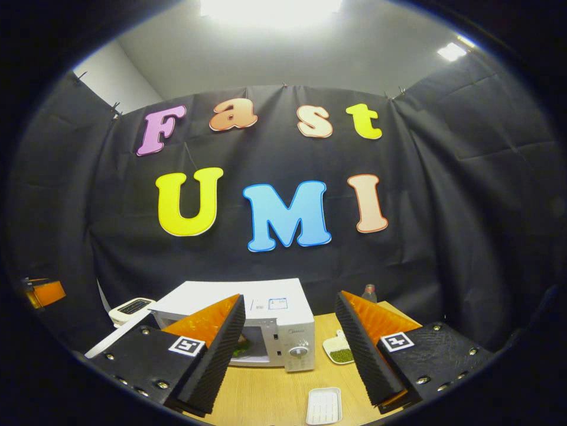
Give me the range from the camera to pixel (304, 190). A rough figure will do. 78 centimeters
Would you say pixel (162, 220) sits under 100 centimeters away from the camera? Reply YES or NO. YES
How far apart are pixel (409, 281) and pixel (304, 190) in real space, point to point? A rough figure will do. 72 centimeters
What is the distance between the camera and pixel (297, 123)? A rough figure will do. 80 centimeters
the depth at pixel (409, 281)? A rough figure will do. 72 centimeters
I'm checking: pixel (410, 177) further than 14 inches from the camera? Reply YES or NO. YES
